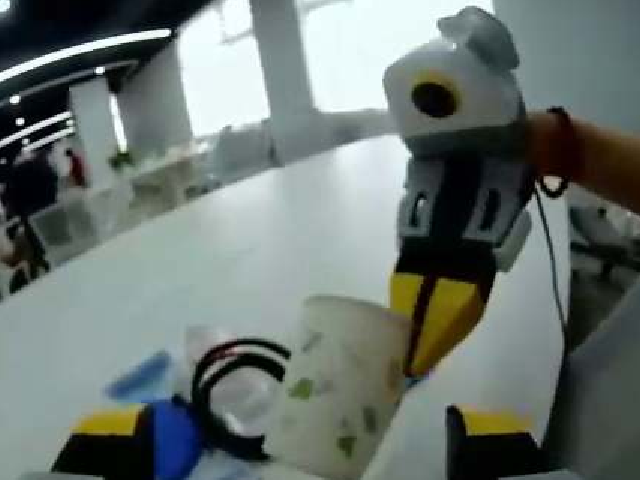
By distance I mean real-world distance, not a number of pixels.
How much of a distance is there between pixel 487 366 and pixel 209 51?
4.347 metres

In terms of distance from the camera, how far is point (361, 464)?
11.3cm

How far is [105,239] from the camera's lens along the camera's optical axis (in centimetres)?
171.5

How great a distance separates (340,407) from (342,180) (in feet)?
3.122

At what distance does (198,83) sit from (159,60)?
3.989ft

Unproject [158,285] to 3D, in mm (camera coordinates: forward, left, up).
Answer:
(540, 304, -81)

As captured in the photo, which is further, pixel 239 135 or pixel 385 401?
pixel 239 135

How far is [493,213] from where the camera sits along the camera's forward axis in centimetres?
14.8

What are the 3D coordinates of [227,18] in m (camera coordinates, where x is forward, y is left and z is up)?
(3.023, 1.030, 2.691)

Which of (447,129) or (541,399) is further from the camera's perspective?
(541,399)

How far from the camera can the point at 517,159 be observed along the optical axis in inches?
5.82

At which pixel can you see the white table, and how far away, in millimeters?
(255,231), 714 millimeters

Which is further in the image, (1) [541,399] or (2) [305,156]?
(2) [305,156]

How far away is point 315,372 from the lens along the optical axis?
12.8cm

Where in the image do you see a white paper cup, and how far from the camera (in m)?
(334, 387), 0.122 m

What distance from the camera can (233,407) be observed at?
269 mm

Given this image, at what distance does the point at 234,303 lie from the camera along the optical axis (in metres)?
0.454

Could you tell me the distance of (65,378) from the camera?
12.53 inches

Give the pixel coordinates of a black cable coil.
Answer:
(231,387)

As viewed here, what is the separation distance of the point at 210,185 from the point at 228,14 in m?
2.271
